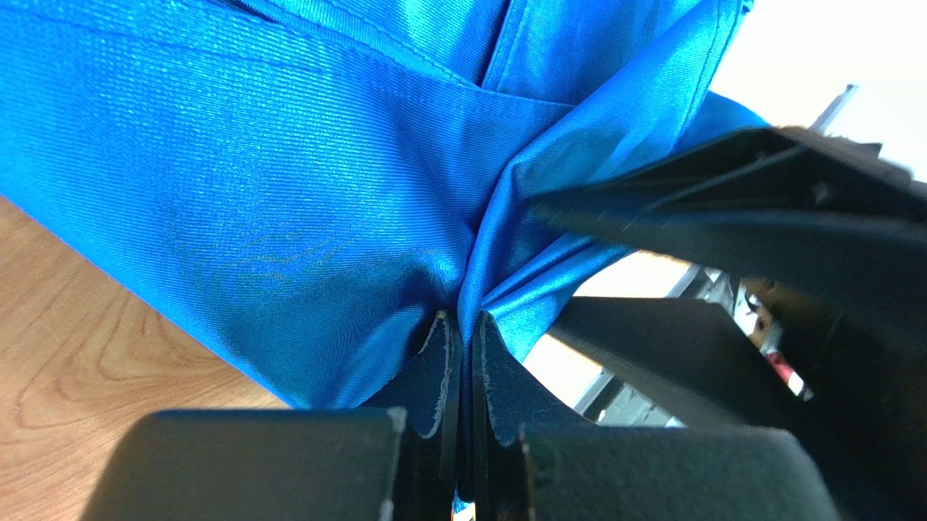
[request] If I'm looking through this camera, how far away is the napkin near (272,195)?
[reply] ~4.0 inches
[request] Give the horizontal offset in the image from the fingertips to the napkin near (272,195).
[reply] 1.7 inches left
